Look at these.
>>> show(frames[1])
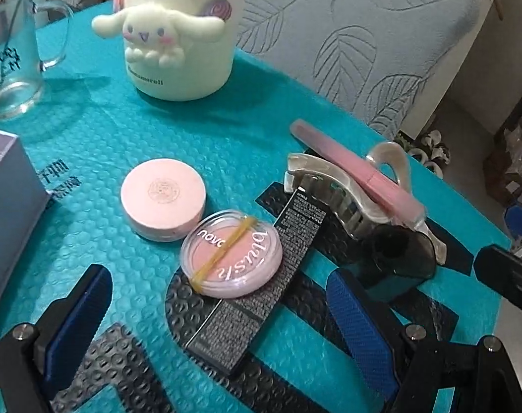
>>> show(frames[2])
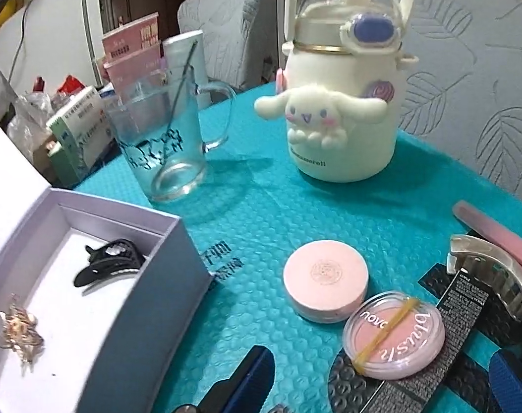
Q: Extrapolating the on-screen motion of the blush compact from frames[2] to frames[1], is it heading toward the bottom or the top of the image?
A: The top.
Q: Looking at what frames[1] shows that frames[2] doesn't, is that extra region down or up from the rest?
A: Down.
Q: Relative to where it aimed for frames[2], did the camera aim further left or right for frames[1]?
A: Right.
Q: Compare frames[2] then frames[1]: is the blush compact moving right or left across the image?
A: Left.
